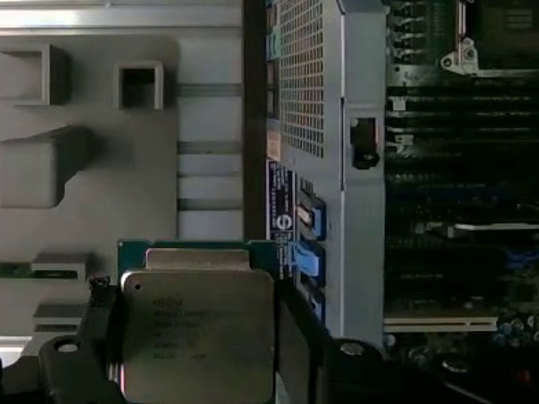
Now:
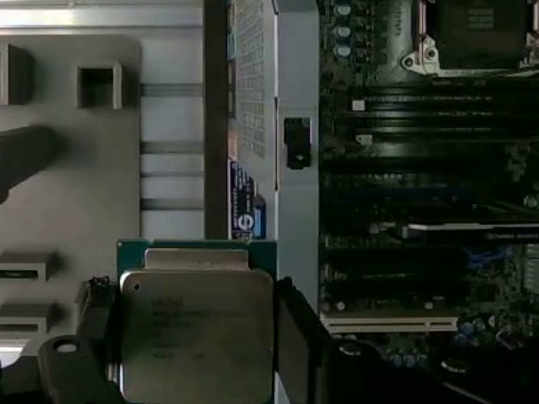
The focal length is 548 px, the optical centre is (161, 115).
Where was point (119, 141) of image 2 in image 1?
[156, 141]
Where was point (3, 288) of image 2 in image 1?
[41, 289]
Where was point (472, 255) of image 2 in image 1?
[511, 255]
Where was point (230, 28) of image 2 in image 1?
[271, 28]
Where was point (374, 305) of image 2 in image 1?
[412, 305]
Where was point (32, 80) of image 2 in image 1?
[70, 81]
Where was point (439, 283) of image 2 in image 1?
[477, 283]
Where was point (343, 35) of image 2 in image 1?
hidden
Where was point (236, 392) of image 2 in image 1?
moved
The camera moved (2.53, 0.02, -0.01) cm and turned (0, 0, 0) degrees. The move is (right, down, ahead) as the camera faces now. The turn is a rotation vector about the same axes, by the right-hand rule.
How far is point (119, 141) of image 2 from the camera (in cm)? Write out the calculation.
Match in image 1: (156, 141)
Lens distortion: small
Corrected for the turn = (156, 141) rotated by (0, 0, 0) degrees = (156, 141)
Parallax in x = 156 - 119 = 37 px
Pixels from centre = 156 - 161 = -5 px
Depth = (focal length · move right - pixels from centre · move ahead) / parallax = (548 · 2.53 - (-5) · (-0.01)) / 37 = (1386.44 - 0.05) / 37 = 1386.39 / 37 = 37.5 cm
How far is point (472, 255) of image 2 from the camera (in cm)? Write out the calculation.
Match in image 1: (511, 255)
Lens distortion: small
Corrected for the turn = (511, 255) rotated by (0, 0, 0) degrees = (511, 255)
Parallax in x = 511 - 472 = 39 px
Pixels from centre = 511 - 161 = 350 px
Depth = (focal length · move right - pixels from centre · move ahead) / parallax = (548 · 2.53 - 350 · (-0.01)) / 39 = (1386.44 - (-3.5)) / 39 = 1389.94 / 39 = 35.6 cm
